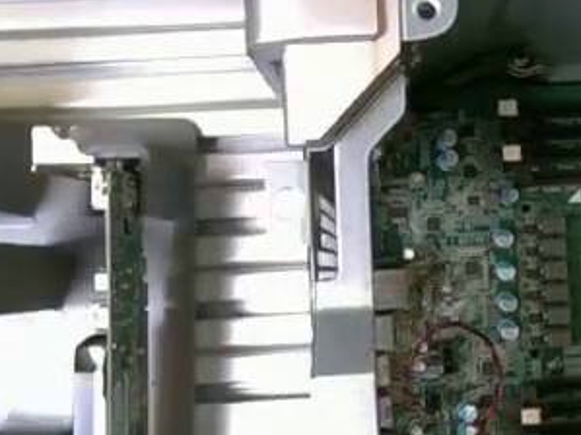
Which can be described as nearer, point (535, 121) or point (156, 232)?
point (535, 121)

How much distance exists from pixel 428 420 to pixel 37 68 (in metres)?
0.253

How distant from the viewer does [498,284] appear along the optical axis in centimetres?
33.9

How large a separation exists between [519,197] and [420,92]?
6.6 centimetres

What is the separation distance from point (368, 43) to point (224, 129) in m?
0.183

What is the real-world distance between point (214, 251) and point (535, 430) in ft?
0.560

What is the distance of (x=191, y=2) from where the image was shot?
0.386 m

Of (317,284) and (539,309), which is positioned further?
(539,309)

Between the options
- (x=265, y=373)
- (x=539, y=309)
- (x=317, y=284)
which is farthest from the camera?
(x=265, y=373)

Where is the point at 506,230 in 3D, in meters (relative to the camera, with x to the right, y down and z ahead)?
(0.098, 0.006, 0.337)

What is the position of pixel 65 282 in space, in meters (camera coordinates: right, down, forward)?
(-0.106, 0.031, 0.379)

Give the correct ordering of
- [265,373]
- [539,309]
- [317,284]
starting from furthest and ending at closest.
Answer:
[265,373]
[539,309]
[317,284]

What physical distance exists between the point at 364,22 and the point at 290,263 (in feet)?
0.608

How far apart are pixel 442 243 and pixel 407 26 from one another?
6.25 inches

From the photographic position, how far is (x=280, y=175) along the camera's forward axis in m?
0.375

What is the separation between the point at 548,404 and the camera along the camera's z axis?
327mm

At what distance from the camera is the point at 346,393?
0.196m

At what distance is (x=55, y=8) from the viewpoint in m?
0.395

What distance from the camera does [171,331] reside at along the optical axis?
1.214 ft

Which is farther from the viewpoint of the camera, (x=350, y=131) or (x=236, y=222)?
(x=236, y=222)

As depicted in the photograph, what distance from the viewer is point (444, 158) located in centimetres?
34.1

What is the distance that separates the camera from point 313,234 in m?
0.216

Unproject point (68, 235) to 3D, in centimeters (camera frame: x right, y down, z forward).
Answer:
(-10.4, 0.9, 38.1)
